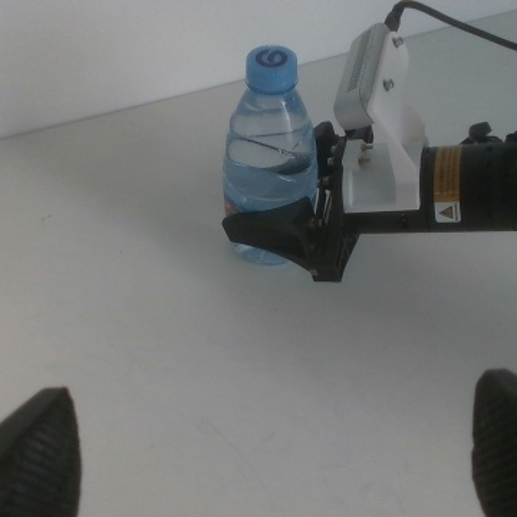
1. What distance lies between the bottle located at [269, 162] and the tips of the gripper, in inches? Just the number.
12.0
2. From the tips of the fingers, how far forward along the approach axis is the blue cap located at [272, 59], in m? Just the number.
0.300
